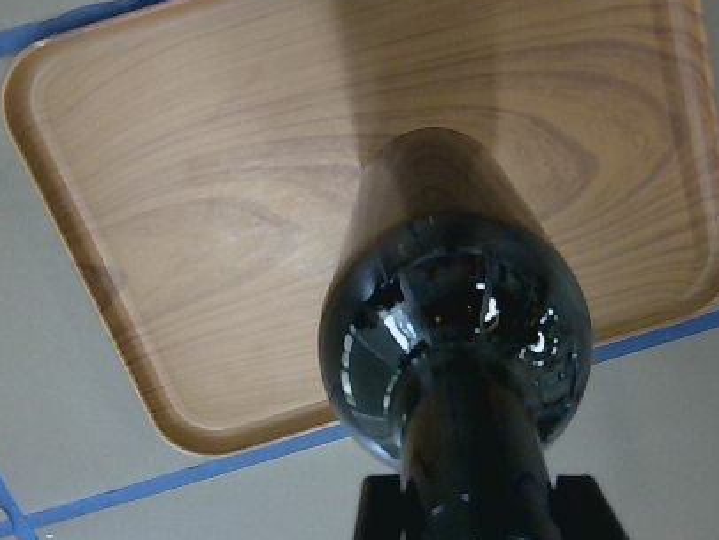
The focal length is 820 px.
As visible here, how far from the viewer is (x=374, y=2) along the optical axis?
0.357m

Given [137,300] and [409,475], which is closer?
[409,475]

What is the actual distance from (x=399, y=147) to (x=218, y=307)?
13.1cm

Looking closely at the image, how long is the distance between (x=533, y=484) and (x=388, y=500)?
0.086 ft

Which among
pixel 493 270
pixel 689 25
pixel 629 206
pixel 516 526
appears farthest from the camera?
pixel 629 206

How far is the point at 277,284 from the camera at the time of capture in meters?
0.411

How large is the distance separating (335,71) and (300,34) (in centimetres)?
2.2

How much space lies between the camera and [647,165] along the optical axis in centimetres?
38.9

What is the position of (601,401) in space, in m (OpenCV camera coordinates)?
(0.133, 0.072, 0.447)

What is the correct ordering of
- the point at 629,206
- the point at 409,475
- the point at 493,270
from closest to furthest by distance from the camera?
the point at 409,475 < the point at 493,270 < the point at 629,206

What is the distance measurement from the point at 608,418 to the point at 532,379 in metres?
0.280

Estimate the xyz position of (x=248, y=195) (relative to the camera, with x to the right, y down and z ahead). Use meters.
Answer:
(-0.052, -0.035, 0.392)

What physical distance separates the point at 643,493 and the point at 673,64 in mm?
249

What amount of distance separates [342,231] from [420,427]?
0.783 feet

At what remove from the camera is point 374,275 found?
0.208 m

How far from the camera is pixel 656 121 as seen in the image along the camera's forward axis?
1.248 ft

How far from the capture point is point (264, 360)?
0.428 metres

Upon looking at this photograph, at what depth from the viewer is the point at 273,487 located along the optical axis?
0.463 m

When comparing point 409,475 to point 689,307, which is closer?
point 409,475

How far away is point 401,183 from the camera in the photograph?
0.897 feet

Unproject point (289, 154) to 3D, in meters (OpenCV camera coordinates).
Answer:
(-0.033, -0.054, 0.384)

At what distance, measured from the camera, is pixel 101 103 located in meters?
0.373

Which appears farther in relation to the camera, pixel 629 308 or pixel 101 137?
pixel 629 308
